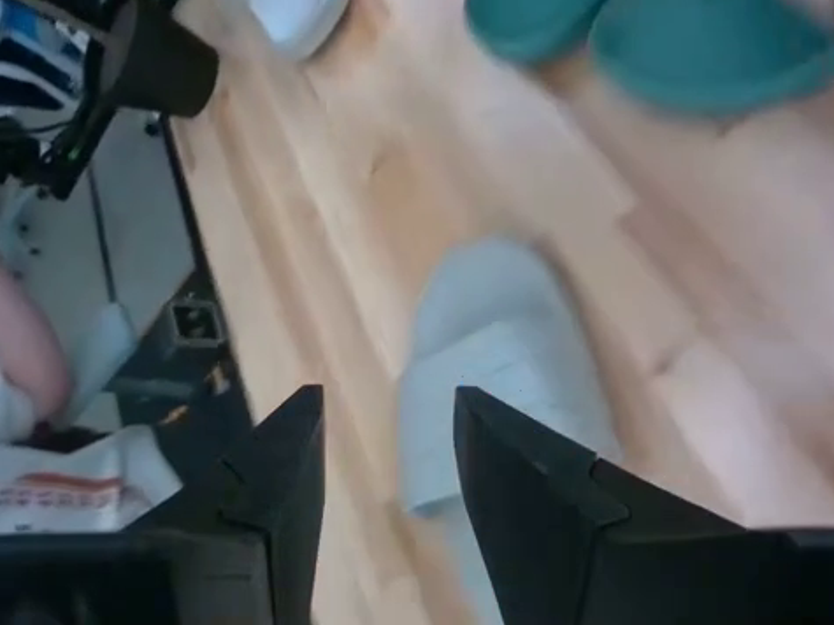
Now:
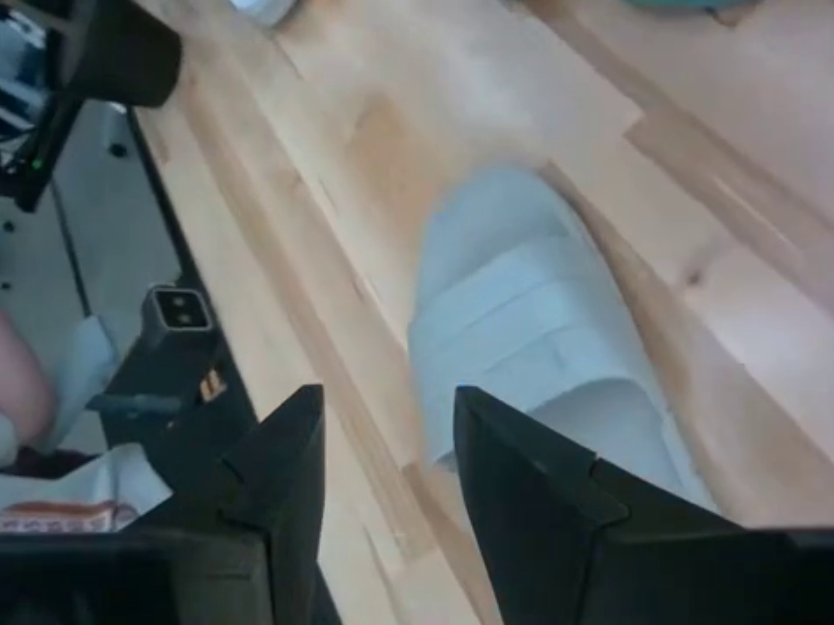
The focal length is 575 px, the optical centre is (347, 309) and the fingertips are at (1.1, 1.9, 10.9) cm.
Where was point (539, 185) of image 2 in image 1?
[532, 259]
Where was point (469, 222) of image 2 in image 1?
[465, 285]
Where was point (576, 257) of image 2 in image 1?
[558, 334]
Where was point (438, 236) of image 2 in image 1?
[437, 291]
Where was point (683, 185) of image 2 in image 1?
[665, 276]
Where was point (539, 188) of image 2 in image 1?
[531, 263]
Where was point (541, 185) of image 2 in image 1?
[534, 259]
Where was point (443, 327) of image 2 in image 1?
[431, 388]
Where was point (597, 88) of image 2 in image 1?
[597, 172]
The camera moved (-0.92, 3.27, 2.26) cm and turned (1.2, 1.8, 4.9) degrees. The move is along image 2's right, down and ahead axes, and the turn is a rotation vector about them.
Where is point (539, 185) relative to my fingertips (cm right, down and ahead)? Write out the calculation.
Same point in image 1: (532, 259)
Lens distortion: small
Corrected for the turn = (532, 259) rotated by (-1.2, -1.8, -4.9) degrees = (508, 257)
Parallax in y = 257 − 185 = 72 px
Pixels from centre = 257 − 309 = -52 px
Depth = (focal length × move down − pixels from centre × move ahead) ÷ parallax = (575 × 3.27 − (-52) × 2.26) ÷ 72 = (1880.25 − (-117.52)) ÷ 72 = 1997.77 ÷ 72 = 27.7 cm
Right of the camera ≈ 9.4 cm
Down from the camera ≈ -6.1 cm
Offset = (right, down, depth) − fingertips = (9.4, -6.1, 27.7) − (1.1, 1.9, 10.9) = (8.3, -8.0, 16.8) cm
Between the fingers? no
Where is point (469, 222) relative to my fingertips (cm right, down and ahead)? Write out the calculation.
Same point in image 1: (465, 285)
Lens distortion: small
Corrected for the turn = (465, 285) rotated by (-1.2, -1.8, -4.9) degrees = (444, 288)
Parallax in y = 288 − 222 = 66 px
Pixels from centre = 288 − 309 = -21 px
Depth = (focal length × move down − pixels from centre × move ahead) ÷ parallax = (575 × 3.27 − (-21) × 2.26) ÷ 66 = (1880.25 − (-47.46)) ÷ 66 = 1927.71 ÷ 66 = 29.2 cm
Right of the camera = (x − centre x) × depth ÷ focal length = (469 − 347) × 29.2 ÷ 575 = 6.2 cm
Down from the camera = (y − centre y) × depth ÷ focal length = (222 − 309) × 29.2 ÷ 575 = -4.4 cm
Offset = (right, down, depth) − fingertips = (6.2, -4.4, 29.2) − (1.1, 1.9, 10.9) = (5.1, -6.3, 18.3) cm
Between the fingers? no
